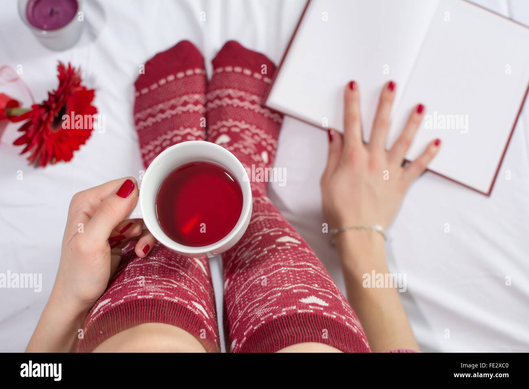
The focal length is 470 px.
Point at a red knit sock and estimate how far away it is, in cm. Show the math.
Location: (269, 242)
Opposite edges: (225, 45), (295, 342)
Apparent size = √((295 - 225)² + (342 - 45)²) = 305 px
Actual size ≈ 31.1 cm
Distance from the camera = focal length · actual size / apparent size = 470 · 31.1 / 305 = 47.9 cm
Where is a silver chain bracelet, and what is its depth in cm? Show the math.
Location: (357, 227)
Opposite edges: (329, 232), (383, 228)
Apparent size = √((383 - 329)² + (232 - 228)²) = 54 px
Actual size ≈ 6.6 cm
Distance from the camera = focal length · actual size / apparent size = 470 · 6.6 / 54 = 57.4 cm
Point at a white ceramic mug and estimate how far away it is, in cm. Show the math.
Location: (170, 165)
Opposite edges: (151, 162), (243, 233)
Apparent size = √((243 - 151)² + (233 - 162)²) = 116 px
Actual size ≈ 9.5 cm
Distance from the camera = focal length · actual size / apparent size = 470 · 9.5 / 116 = 38.5 cm
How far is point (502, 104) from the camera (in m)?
0.556
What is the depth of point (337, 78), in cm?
55.6
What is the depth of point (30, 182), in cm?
55.9
